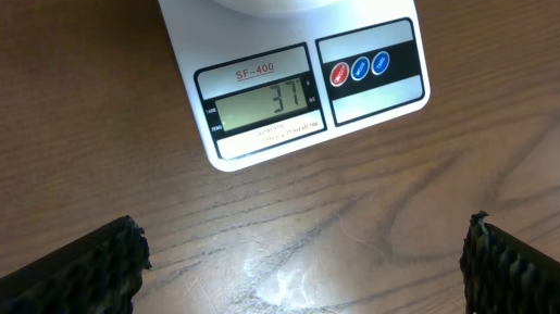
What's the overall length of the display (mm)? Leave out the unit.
51

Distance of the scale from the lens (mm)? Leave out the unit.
209

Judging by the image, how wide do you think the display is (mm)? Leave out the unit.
18

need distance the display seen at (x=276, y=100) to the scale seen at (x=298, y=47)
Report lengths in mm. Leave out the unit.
34

